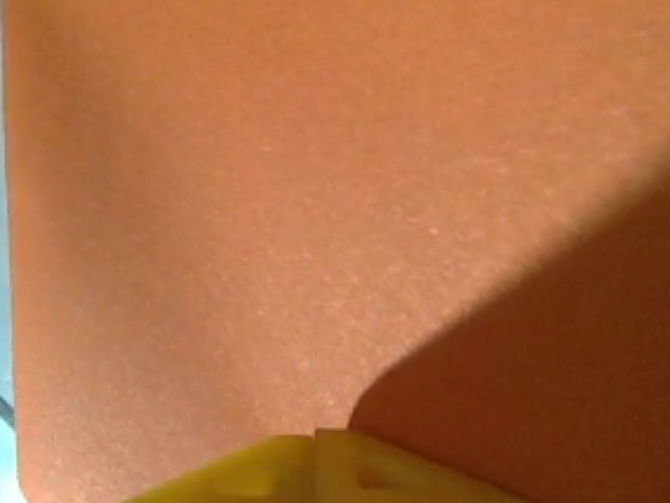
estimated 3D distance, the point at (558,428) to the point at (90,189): 6.3 centimetres
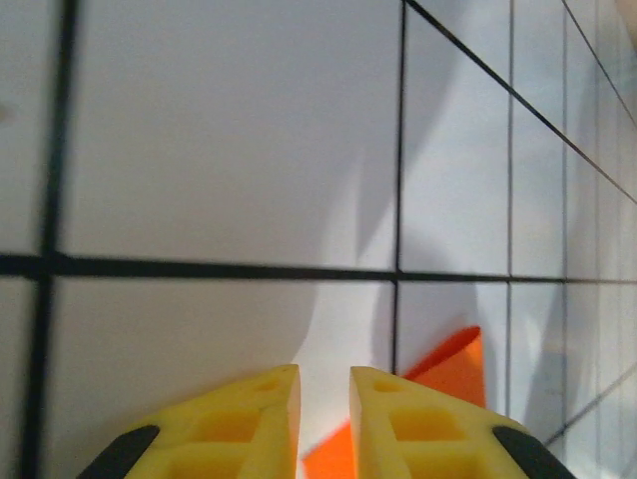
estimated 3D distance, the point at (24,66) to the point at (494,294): 19.1 centimetres
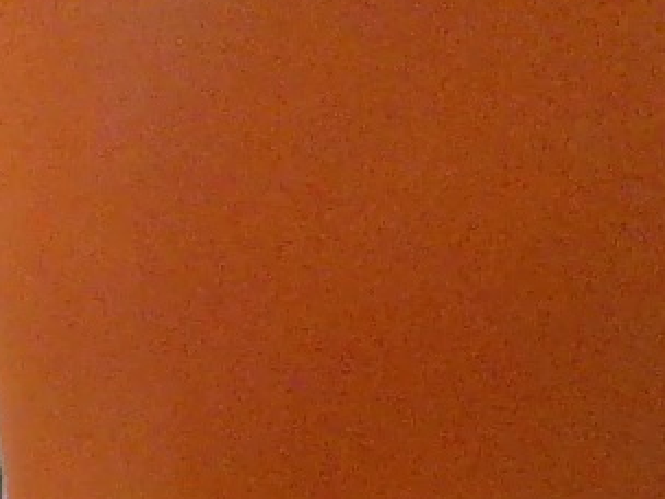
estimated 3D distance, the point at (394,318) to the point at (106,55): 4.3 centimetres
